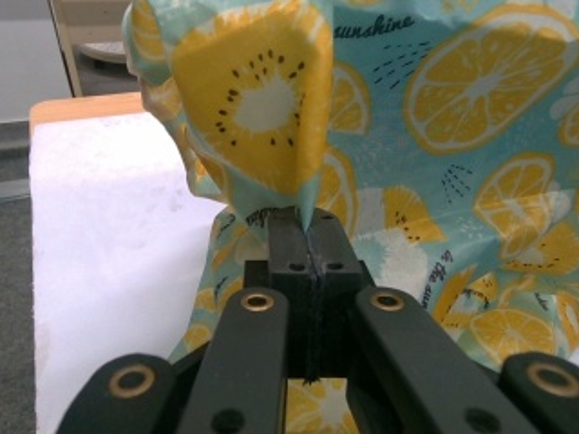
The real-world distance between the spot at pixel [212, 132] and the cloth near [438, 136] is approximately 3.8 inches.
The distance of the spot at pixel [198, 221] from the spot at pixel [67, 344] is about 5.7 inches.
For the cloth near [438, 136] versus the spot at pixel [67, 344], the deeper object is the spot at pixel [67, 344].
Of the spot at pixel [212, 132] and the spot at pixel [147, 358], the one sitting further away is the spot at pixel [212, 132].
